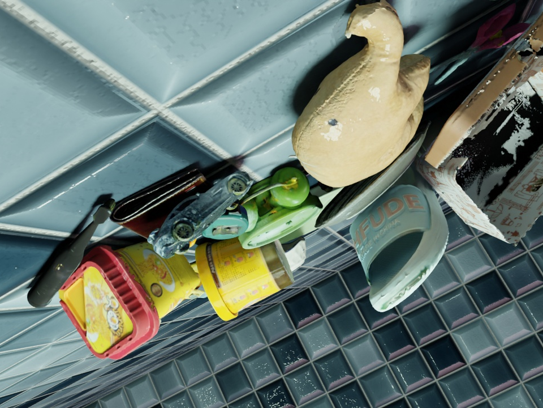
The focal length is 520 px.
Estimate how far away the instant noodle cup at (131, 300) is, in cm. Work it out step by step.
Edges: (84, 342), (183, 255)
Actual size across the line of sight ~ 15.5 cm
Apparent size = sqrt((183 - 84)**2 + (342 - 255)**2) = 132 px
Distance from the camera = focal length * actual size / apparent size = 520 * 15.5 / 132 = 61.1 cm
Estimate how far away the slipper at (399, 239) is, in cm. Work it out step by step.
Edges: (412, 167), (380, 311)
Actual size across the line of sight ~ 17.2 cm
Apparent size = sqrt((412 - 380)**2 + (311 - 167)**2) = 148 px
Distance from the camera = focal length * actual size / apparent size = 520 * 17.2 / 148 = 60.4 cm
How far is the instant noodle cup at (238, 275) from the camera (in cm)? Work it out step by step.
Edges: (202, 286), (286, 255)
Actual size across the line of sight ~ 13.2 cm
Apparent size = sqrt((286 - 202)**2 + (286 - 255)**2) = 90 px
Distance from the camera = focal length * actual size / apparent size = 520 * 13.2 / 90 = 76.3 cm
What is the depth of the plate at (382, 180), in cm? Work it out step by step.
Edges: (314, 226), (424, 138)
Actual size across the line of sight ~ 16.6 cm
Apparent size = sqrt((424 - 314)**2 + (226 - 138)**2) = 141 px
Distance from the camera = focal length * actual size / apparent size = 520 * 16.6 / 141 = 61.2 cm
